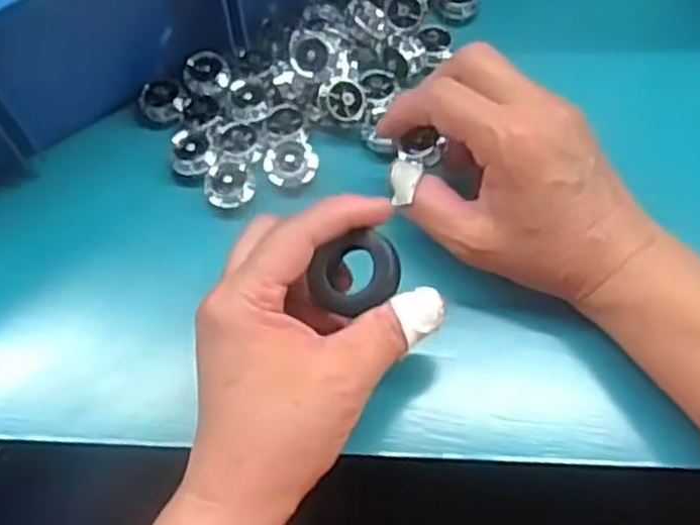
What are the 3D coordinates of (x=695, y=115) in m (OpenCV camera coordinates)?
(0.245, -0.104, 0.569)

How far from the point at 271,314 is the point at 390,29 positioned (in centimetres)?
20.3

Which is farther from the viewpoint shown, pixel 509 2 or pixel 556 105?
pixel 509 2

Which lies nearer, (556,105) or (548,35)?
(556,105)

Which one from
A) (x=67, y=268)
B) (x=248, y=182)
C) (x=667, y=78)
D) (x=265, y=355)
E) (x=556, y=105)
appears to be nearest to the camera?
(x=265, y=355)

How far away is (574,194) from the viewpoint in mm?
332

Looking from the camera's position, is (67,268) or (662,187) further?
(662,187)

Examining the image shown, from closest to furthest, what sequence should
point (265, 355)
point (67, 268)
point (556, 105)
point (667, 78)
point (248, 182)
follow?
point (265, 355)
point (556, 105)
point (248, 182)
point (67, 268)
point (667, 78)

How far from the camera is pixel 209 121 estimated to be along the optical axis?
1.375ft

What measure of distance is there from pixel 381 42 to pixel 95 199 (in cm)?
18.0

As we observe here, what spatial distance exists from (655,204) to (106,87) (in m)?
0.41

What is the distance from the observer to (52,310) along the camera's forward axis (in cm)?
48.7

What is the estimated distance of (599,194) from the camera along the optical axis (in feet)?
1.11

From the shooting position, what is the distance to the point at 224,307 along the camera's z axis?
306 mm

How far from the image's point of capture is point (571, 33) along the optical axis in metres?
0.60

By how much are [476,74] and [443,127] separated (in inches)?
1.18

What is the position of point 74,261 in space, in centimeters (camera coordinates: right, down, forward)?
(-16.3, 0.0, 46.7)

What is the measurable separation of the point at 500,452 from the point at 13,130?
0.918 ft

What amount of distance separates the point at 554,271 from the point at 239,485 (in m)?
0.16

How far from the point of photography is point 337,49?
16.53 inches

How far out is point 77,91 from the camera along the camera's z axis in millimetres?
401

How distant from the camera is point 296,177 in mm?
403

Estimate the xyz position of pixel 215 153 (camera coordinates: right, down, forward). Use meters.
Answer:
(-0.070, -0.056, 0.411)
